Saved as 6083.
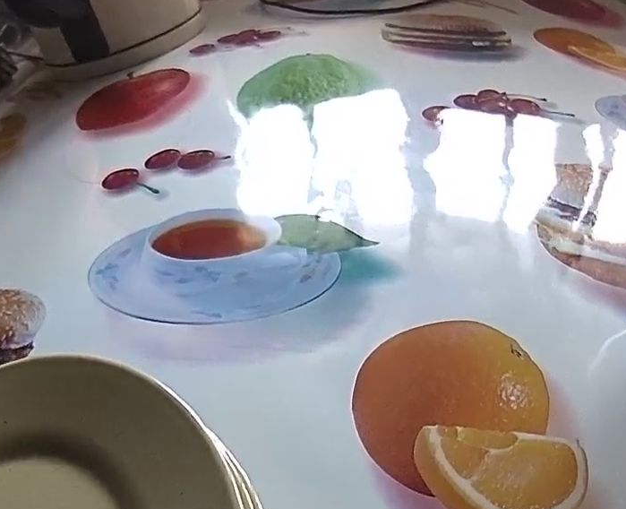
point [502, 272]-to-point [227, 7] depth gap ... 28 cm
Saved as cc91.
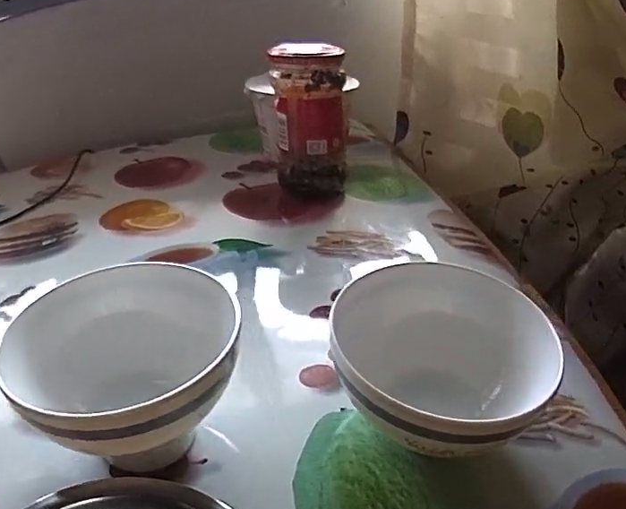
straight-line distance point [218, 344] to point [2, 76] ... 56 cm
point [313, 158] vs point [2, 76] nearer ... Point [313, 158]
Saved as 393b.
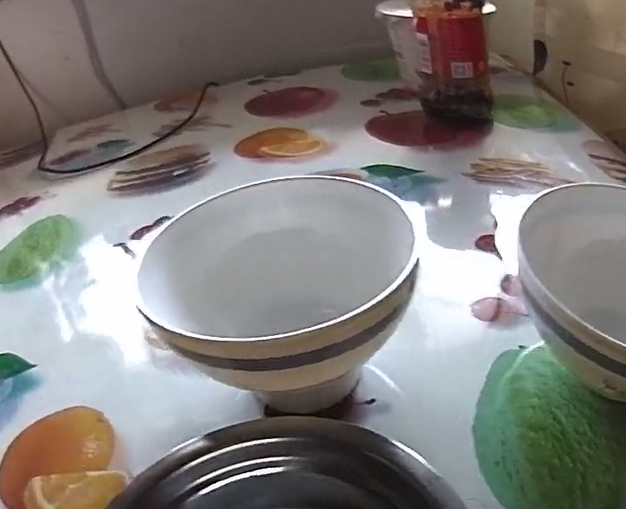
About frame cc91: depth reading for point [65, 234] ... 46 cm
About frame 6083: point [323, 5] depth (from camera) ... 45 cm
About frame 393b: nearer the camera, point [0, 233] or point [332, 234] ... Point [332, 234]
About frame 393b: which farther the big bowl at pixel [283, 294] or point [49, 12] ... Point [49, 12]
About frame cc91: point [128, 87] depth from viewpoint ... 65 cm
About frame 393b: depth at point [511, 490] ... 19 cm
